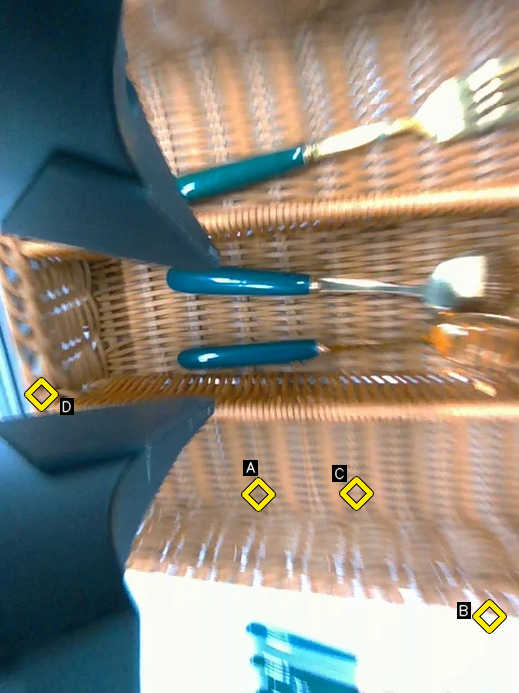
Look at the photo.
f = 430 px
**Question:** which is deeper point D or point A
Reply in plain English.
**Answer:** Of point D and point A, the one farther from the camera is point A.

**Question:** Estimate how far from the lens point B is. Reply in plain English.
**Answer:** From the viewpoint of this photo, point B is 19.4 centimeters away.

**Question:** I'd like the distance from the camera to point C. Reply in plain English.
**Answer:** Relative to the camera, point C sits at a depth of 25.5 centimeters.

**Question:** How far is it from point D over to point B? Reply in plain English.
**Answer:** Between point D and point B, the distance is 24.9 centimeters.

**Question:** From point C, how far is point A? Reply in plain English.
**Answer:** Point C and point A sit about 6.1 centimeters from each other.

